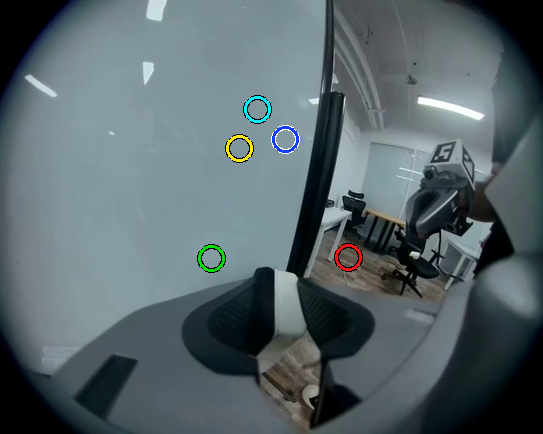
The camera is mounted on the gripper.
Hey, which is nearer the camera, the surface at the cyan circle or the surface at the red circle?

surface at the cyan circle

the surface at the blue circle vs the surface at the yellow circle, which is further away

surface at the blue circle

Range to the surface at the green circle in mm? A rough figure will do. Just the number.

82

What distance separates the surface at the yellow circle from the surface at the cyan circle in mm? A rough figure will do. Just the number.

29

